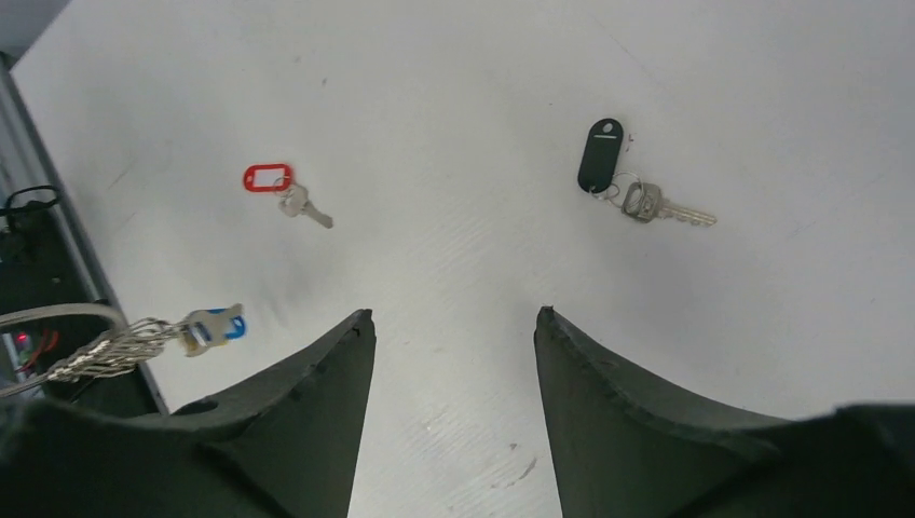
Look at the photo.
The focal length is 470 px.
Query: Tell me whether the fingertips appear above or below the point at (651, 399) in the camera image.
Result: above
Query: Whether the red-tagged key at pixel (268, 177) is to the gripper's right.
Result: nope
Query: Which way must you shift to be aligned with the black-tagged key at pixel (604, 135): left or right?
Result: right
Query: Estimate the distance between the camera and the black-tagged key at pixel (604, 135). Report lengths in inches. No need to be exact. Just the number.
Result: 12
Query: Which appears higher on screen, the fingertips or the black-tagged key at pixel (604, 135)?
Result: the black-tagged key at pixel (604, 135)
